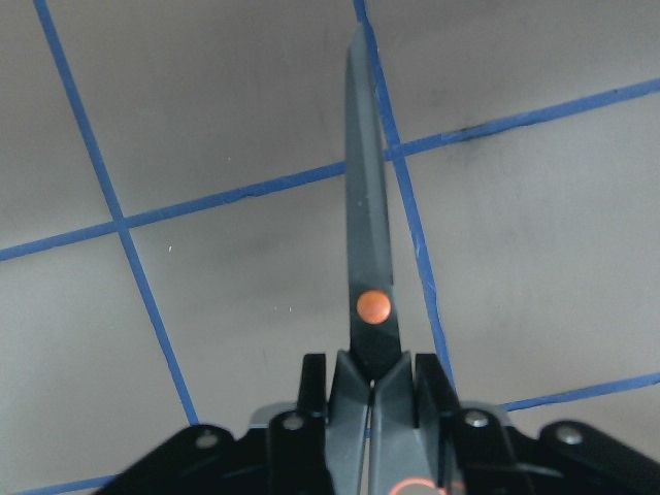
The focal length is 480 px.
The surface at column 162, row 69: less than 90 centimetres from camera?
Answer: Yes.
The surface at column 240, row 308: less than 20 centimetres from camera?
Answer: No.
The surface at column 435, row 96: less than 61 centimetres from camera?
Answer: Yes.
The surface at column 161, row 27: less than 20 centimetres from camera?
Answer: No.
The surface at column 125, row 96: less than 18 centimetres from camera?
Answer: No.
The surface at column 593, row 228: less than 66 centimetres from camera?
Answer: Yes.
